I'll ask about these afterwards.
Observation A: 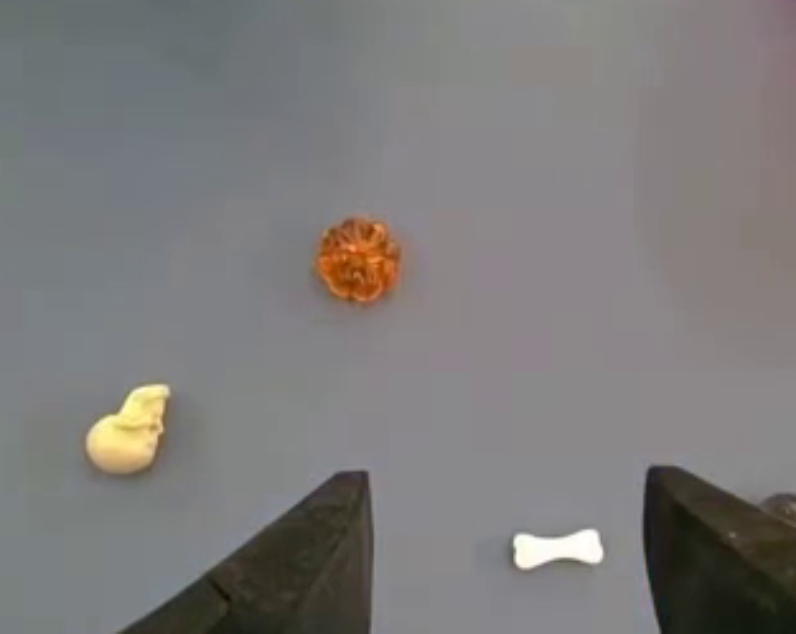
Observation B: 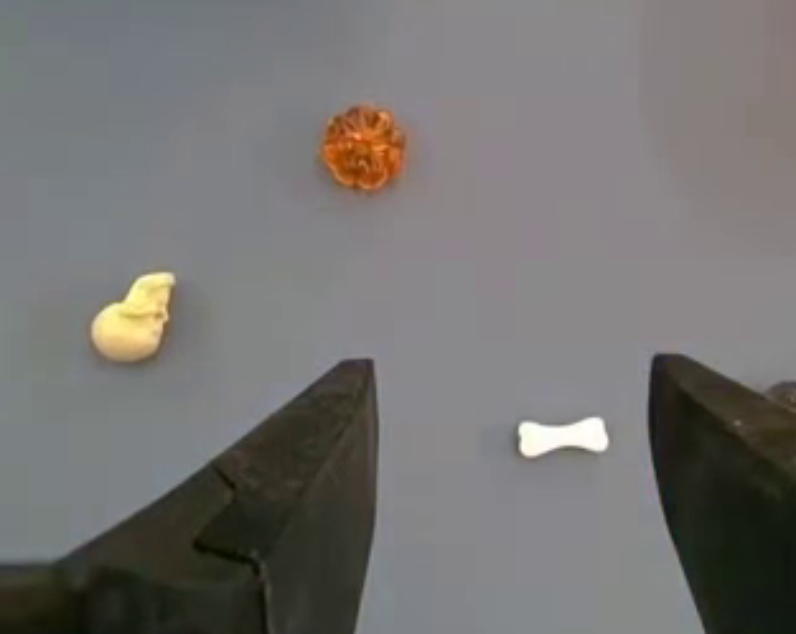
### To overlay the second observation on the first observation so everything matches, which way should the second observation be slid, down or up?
down

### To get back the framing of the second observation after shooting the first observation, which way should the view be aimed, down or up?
down

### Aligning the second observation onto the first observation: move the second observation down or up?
down

